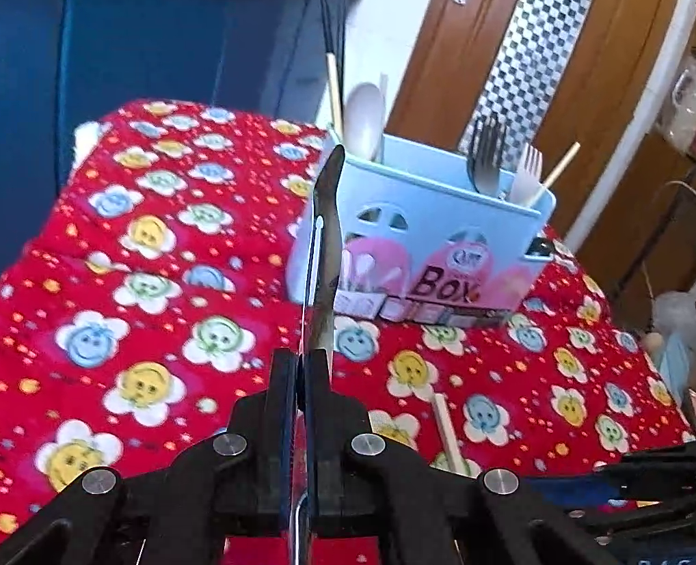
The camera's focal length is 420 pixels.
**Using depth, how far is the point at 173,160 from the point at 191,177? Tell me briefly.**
Somewhere around 1.3 inches.

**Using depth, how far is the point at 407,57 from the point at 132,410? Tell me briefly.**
Somewhere around 63.5 inches.

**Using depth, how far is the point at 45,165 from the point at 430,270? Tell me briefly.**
Somewhere around 26.7 inches.

